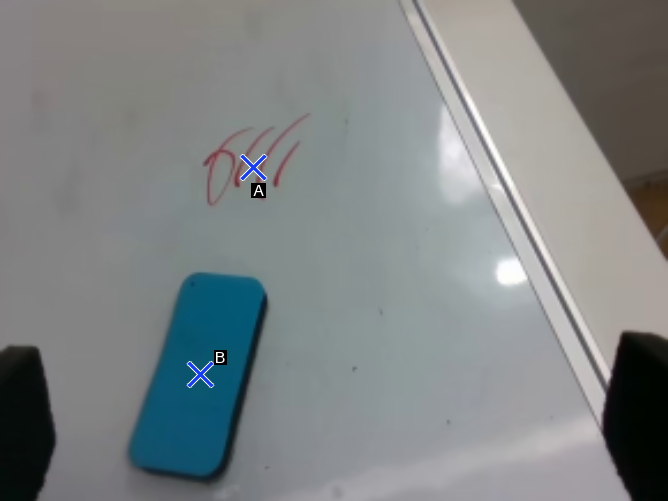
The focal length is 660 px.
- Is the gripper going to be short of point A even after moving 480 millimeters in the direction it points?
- No
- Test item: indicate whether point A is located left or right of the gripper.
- Left
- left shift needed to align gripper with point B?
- Yes
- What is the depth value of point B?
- About 375 millimeters
